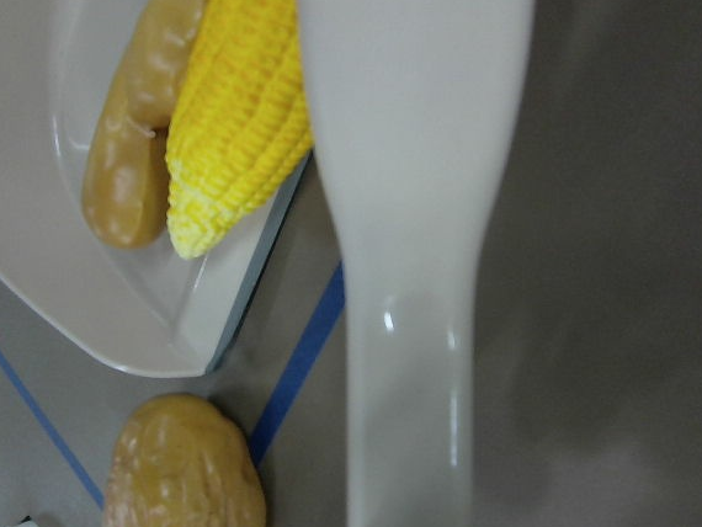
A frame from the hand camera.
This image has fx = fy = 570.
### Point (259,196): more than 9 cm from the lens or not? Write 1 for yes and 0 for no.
1

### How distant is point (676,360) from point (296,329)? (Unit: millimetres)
127 mm

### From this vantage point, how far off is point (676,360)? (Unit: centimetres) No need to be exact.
14 cm

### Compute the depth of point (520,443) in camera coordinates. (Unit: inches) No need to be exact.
7 in

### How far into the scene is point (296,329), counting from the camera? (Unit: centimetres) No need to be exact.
22 cm

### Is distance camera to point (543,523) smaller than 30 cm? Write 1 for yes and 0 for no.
1

